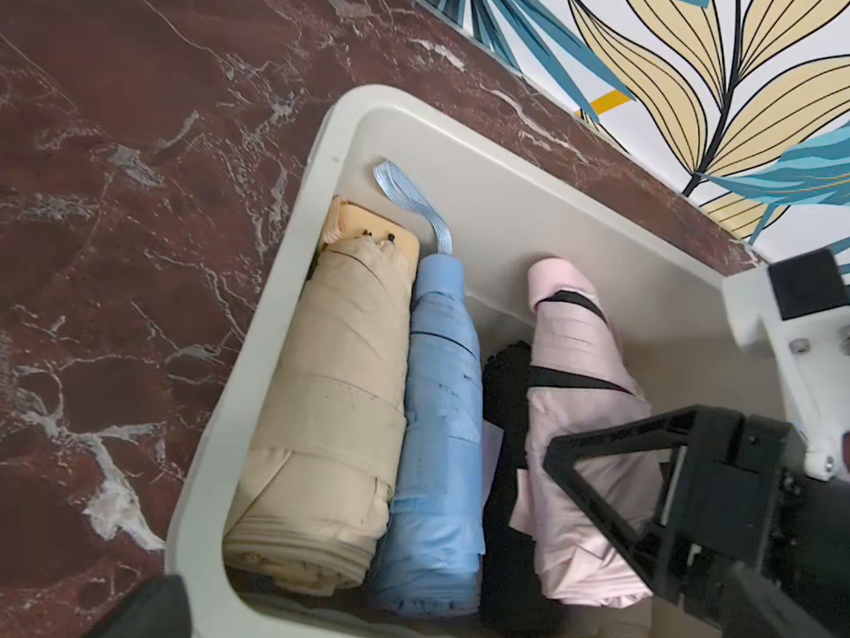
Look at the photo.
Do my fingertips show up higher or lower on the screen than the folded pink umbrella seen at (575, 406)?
In the camera image, the fingertips appear lower than the folded pink umbrella seen at (575, 406).
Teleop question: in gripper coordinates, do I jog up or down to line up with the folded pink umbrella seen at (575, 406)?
Go down.
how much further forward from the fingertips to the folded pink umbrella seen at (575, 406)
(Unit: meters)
Still 0.158 m.
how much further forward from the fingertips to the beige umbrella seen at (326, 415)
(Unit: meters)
Still 0.116 m.
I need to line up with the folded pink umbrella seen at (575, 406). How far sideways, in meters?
Something like 0.062 m right.
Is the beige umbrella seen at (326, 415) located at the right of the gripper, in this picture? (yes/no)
No.
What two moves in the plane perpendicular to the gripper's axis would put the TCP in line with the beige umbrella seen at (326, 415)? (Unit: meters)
Move 0.050 m left and 0.059 m down.
